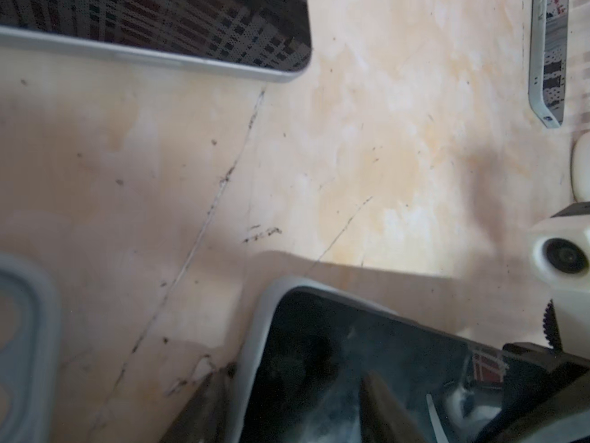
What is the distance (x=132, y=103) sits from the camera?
0.083 meters

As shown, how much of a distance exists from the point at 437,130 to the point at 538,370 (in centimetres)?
12.8

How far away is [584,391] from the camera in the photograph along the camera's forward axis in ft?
0.455

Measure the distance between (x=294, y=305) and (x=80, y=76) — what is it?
3.39 inches

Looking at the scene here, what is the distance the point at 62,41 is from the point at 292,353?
0.101 metres

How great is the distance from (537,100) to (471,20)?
127 mm

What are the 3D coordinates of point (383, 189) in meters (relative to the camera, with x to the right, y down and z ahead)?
(0.044, -0.015, 0.151)

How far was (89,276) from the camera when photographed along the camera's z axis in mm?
78

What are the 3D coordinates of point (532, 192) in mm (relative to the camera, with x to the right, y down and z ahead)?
(226, -26, 290)

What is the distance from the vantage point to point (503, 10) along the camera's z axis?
24.5 cm

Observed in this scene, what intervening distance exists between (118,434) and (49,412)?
0.018 m

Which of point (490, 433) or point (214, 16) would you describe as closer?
point (214, 16)

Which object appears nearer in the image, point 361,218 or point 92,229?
point 92,229

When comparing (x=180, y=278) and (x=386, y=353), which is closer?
(x=180, y=278)

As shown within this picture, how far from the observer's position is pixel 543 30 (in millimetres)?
283

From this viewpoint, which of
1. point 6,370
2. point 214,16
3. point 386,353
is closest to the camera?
point 6,370

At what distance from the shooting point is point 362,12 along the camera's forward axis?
141mm

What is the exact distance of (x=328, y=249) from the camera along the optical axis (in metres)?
0.129

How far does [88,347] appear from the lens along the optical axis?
0.078 meters

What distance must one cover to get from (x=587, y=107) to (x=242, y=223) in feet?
1.895

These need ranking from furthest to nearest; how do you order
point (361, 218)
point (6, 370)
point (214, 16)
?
point (361, 218) → point (214, 16) → point (6, 370)

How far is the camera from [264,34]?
0.318 ft

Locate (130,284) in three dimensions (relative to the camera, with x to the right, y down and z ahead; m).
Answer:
(-0.045, 0.016, 0.084)
